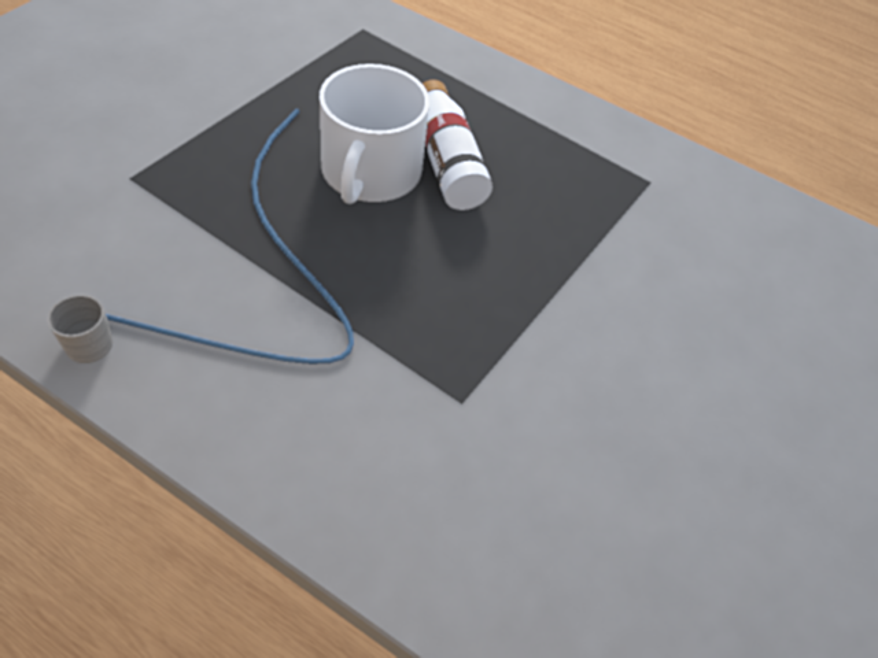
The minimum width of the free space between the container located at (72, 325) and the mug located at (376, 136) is 20 centimeters.
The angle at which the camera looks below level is 53°.
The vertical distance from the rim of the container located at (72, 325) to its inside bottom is 3 centimeters.
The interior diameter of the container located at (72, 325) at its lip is 3 centimeters.
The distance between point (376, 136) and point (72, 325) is 27 centimeters.
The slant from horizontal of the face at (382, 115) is 90°.
